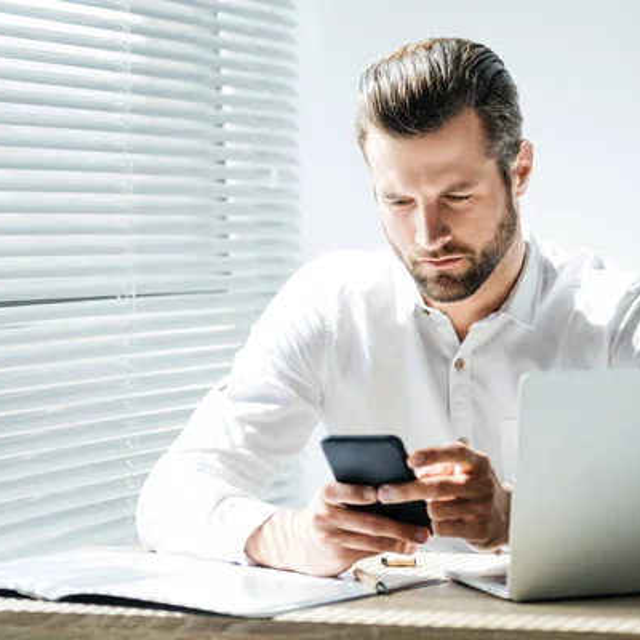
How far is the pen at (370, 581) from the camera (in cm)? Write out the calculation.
Edge pixels: (353, 570), (387, 592)
True size across the view ≈ 4.8 cm
Size in pixels = √((387 − 353)² + (592 − 570)²) = 40 px
Focal length ≈ 1330 px
Distance = focal length × true size ÷ size in pixels = 1330 × 4.8 ÷ 40 = 159.6 cm
